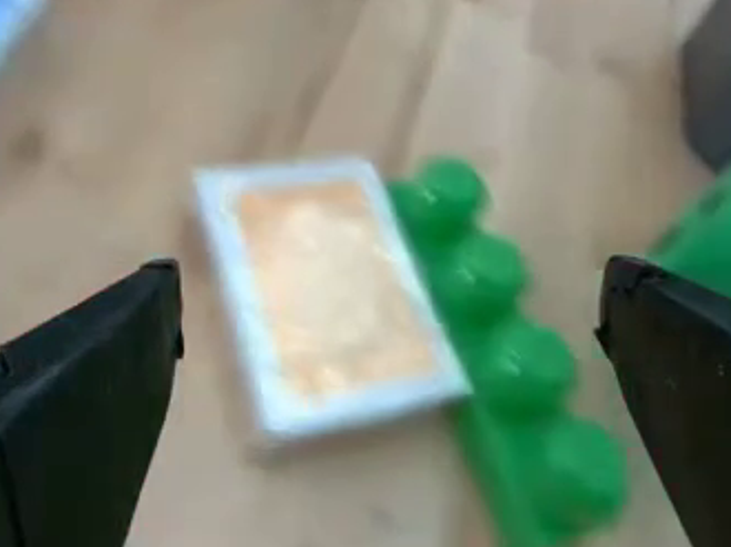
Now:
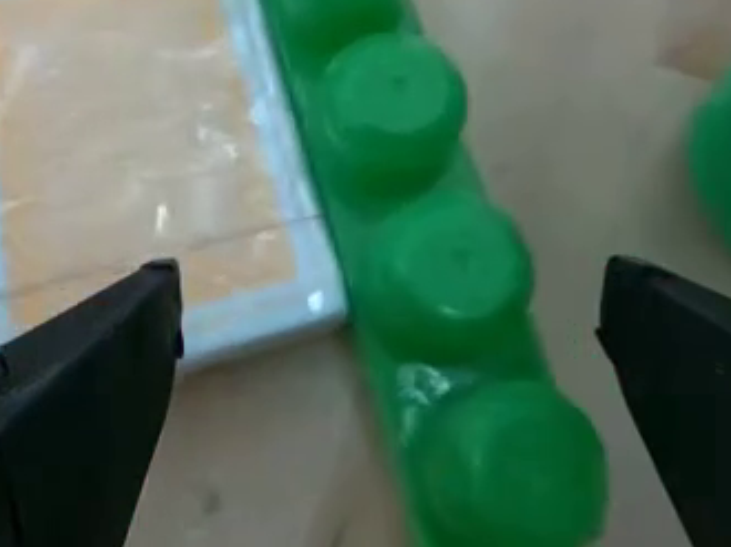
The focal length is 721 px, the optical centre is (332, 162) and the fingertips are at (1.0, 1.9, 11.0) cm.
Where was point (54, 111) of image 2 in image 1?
[287, 264]
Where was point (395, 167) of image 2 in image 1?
[495, 299]
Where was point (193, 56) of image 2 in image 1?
[359, 237]
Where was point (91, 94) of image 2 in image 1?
[306, 255]
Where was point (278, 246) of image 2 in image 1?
[423, 351]
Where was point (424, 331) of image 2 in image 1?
[517, 398]
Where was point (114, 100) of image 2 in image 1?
[319, 260]
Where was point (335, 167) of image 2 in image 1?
[454, 306]
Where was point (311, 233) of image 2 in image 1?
[442, 345]
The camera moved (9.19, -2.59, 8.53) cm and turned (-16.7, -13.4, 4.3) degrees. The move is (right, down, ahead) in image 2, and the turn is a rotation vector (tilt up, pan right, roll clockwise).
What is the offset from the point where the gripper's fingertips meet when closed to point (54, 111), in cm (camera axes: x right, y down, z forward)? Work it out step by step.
In image 1: (287, 264)
Lens distortion: small
Corrected for the turn = (287, 264) rotated by (16.7, 13.4, -4.3) degrees = (458, 48)
Shift in x = 458 - 54 = 404 px
Pixels from centre = 458 - 332 = 126 px
Depth = (focal length · move right - pixels from centre · move ahead) / shift = (721 · 9.19 - 126 · 8.53) / 404 = (6625.99 - 1074.78) / 404 = 5551.21 / 404 = 13.7 cm
Right of the camera = (x - centre x) · depth / focal length = (54 - 332) · 13.7 / 721 = -5.3 cm
Down from the camera = (y - centre y) · depth / focal length = (111 - 162) · 13.7 / 721 = -1.0 cm
Offset = (right, down, depth) - fingertips = (-5.3, -1.0, 13.7) - (1.0, 1.9, 11.0) = (-6.3, -2.9, 2.7) cm
Between the fingers? no
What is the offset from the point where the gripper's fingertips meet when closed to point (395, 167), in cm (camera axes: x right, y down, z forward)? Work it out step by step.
In image 1: (495, 299)
Lens distortion: small
Corrected for the turn = (495, 299) rotated by (16.7, 13.4, -4.3) degrees = (687, 68)
Shift in x = 687 - 395 = 292 px
Pixels from centre = 687 - 332 = 355 px
Depth = (focal length · move right - pixels from centre · move ahead) / shift = (721 · 9.19 - 355 · 8.53) / 292 = (6625.99 - 3028.15) / 292 = 3597.84 / 292 = 12.3 cm
Right of the camera = (x - centre x) · depth / focal length = (395 - 332) · 12.3 / 721 = 1.1 cm
Down from the camera = (y - centre y) · depth / focal length = (167 - 162) · 12.3 / 721 = 0.1 cm
Offset = (right, down, depth) - fingertips = (1.1, 0.1, 12.3) - (1.0, 1.9, 11.0) = (0.1, -1.8, 1.3) cm
Between the fingers? no
